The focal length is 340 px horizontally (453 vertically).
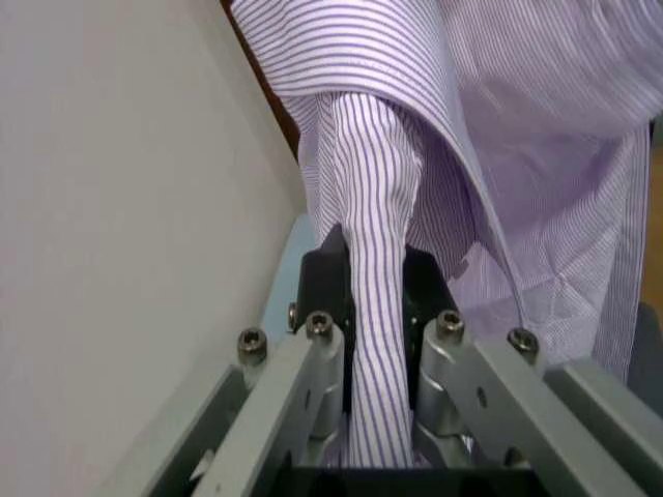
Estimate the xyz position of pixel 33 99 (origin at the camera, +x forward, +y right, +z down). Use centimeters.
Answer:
(37.3, -33.0, -12.6)

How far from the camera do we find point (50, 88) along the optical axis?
390 millimetres

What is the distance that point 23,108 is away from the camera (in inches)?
14.32

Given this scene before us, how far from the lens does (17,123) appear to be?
357 mm

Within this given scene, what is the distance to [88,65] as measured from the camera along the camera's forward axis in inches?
17.20

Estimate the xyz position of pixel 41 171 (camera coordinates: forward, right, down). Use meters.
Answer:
(0.371, -0.319, -0.066)

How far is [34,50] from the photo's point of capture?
0.38m

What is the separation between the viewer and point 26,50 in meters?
0.38

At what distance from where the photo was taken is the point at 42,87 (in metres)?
0.38

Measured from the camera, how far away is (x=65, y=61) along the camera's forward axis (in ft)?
1.35

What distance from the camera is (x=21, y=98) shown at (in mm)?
363

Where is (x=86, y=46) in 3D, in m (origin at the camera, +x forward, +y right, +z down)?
(0.439, -0.319, -0.202)
